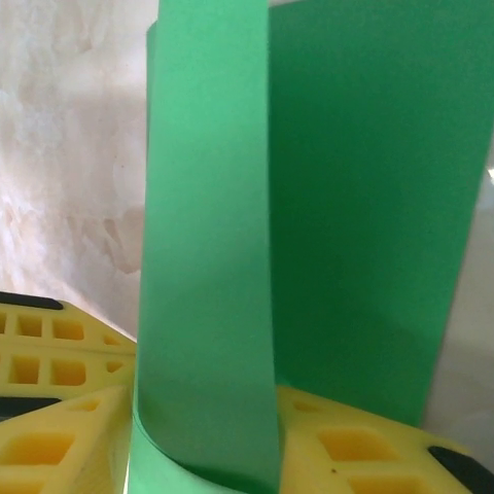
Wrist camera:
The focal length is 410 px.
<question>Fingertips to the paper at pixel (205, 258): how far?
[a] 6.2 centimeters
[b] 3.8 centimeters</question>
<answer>b</answer>
